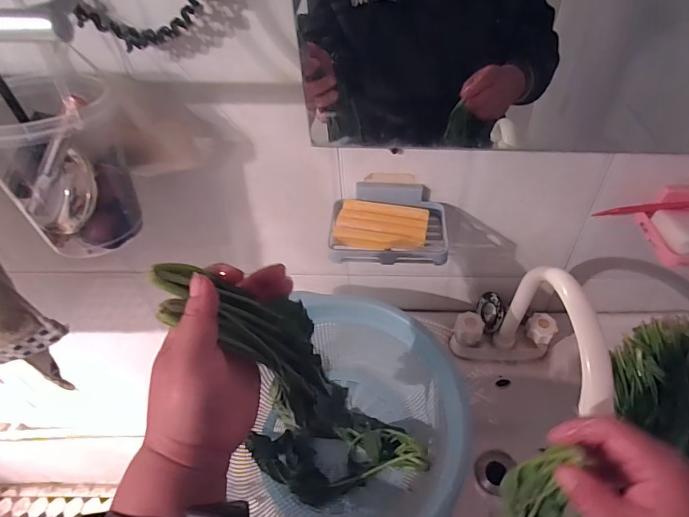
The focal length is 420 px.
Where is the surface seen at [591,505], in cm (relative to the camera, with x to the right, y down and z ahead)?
(15.1, 15.1, 23.9)

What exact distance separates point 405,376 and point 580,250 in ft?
0.94

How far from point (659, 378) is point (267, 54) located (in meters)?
0.60

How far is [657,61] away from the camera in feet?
2.58

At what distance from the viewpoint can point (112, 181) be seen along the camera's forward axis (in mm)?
419

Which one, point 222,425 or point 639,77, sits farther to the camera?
point 639,77

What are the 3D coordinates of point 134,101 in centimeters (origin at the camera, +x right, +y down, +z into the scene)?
(-19.2, -14.6, 41.2)

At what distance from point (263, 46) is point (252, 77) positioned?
0.109 ft

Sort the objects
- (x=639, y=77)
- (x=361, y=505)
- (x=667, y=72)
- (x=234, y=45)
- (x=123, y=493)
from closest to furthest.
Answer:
(x=123, y=493) → (x=234, y=45) → (x=361, y=505) → (x=667, y=72) → (x=639, y=77)

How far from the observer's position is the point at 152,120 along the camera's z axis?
421 mm

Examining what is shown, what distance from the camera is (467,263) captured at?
55.8 centimetres

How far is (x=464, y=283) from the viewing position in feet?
1.90

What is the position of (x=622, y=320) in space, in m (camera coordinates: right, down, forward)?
(0.421, 0.094, 0.589)

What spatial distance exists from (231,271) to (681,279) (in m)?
0.61

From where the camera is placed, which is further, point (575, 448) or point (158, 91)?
point (158, 91)

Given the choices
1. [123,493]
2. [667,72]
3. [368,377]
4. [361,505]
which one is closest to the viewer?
[123,493]

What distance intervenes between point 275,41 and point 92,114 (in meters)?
0.16

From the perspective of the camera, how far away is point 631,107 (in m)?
0.90

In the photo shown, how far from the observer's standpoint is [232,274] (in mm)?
301

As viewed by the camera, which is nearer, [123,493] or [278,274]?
[123,493]

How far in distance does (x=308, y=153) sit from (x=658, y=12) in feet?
2.65

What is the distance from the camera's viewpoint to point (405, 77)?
81.2 centimetres

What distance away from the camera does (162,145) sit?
1.419 feet
